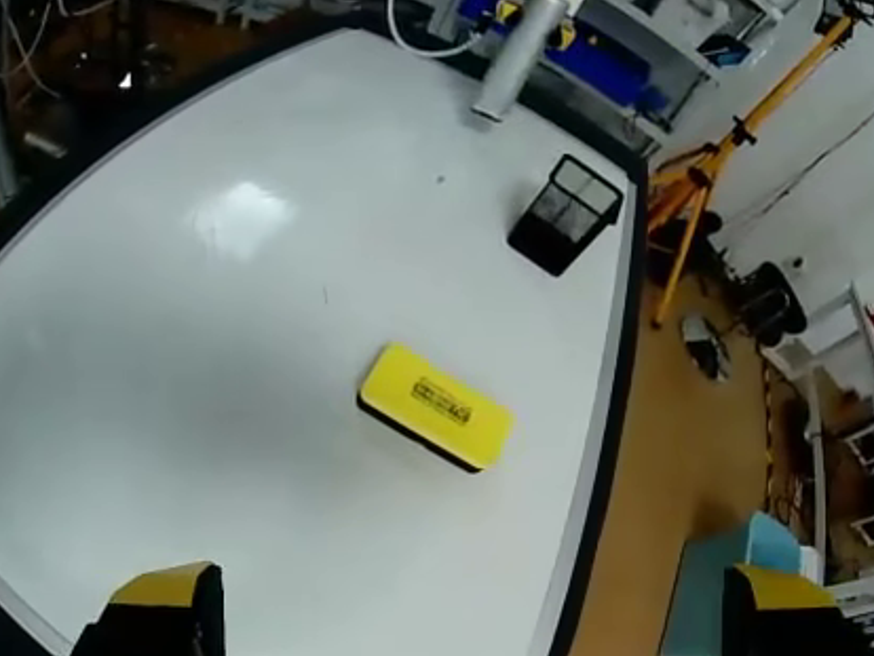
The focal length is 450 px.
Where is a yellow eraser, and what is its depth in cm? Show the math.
Position in the image: (408, 393)
Endpoints: (370, 370), (502, 450)
Size in the image = √((502 - 370)² + (450 - 370)²) = 154 px
Real size ≈ 11.0 cm
Distance = focal length × real size / size in the image = 450 × 11.0 / 154 = 32.1 cm
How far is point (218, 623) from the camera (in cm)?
7.6
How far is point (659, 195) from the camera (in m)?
1.765
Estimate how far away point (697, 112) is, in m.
1.685
